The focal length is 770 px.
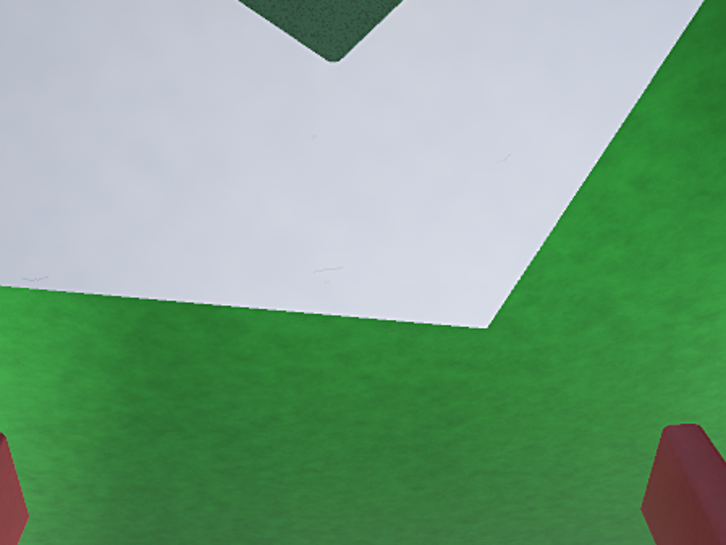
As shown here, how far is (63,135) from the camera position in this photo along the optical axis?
0.935 feet

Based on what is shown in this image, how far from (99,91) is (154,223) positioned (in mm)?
73

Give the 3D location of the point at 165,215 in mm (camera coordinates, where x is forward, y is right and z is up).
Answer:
(325, -84, 24)

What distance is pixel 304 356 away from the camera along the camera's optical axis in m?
1.91

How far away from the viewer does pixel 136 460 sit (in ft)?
7.62

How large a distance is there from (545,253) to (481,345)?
1.222ft

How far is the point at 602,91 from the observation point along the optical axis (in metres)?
0.28

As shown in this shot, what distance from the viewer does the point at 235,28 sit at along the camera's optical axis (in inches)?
9.92

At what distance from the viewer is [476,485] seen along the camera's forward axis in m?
2.64

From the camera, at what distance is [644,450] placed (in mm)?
2487

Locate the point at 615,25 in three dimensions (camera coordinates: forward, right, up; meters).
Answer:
(0.260, 0.087, 0.085)

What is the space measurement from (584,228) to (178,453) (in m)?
1.39

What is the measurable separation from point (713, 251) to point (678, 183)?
0.874 feet

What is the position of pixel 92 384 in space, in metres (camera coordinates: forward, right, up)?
(1.951, -0.681, -0.280)

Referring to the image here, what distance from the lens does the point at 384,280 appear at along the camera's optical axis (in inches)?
14.62

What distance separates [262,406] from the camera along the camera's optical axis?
210.1 cm
